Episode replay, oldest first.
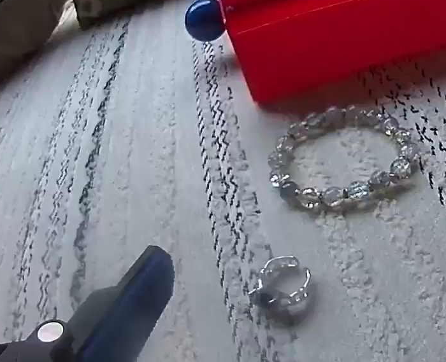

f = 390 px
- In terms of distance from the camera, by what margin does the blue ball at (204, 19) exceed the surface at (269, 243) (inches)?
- roughly 3.7 inches
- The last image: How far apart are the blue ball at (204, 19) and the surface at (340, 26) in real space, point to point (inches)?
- roughly 4.4 inches
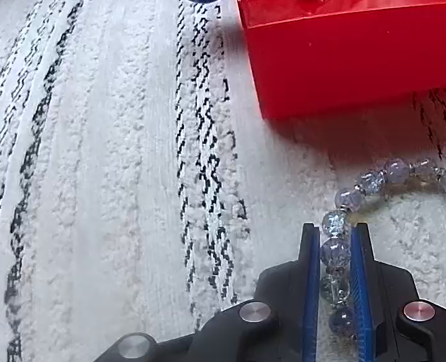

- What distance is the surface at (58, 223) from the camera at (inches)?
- roughly 6.6 inches
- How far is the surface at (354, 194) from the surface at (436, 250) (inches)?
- roughly 1.5 inches
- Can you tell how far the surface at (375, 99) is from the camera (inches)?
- roughly 6.1 inches
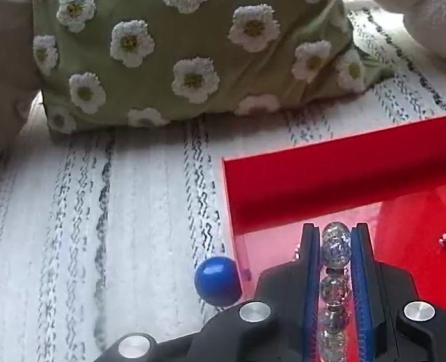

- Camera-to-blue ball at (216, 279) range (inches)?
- roughly 9.7 inches
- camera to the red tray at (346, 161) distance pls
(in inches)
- roughly 12.1 inches
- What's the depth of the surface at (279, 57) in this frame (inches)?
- roughly 14.2 inches
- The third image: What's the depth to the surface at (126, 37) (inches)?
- roughly 13.9 inches
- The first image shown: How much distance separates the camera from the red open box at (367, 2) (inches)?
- roughly 7.7 inches
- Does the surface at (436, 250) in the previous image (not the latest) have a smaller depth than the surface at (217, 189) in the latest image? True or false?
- true
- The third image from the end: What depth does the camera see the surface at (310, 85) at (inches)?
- roughly 9.4 inches
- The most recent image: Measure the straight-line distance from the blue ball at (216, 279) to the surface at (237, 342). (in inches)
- roughly 7.1 inches
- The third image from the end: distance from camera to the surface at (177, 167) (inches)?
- roughly 9.4 inches
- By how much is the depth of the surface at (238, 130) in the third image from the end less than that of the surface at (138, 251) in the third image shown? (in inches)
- 3.5 inches
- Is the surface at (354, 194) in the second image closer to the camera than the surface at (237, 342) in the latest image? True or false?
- false
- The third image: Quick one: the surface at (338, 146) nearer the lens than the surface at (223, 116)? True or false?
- true
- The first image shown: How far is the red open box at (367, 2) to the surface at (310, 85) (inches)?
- roughly 2.5 inches
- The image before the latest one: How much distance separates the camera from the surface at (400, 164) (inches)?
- roughly 5.5 inches
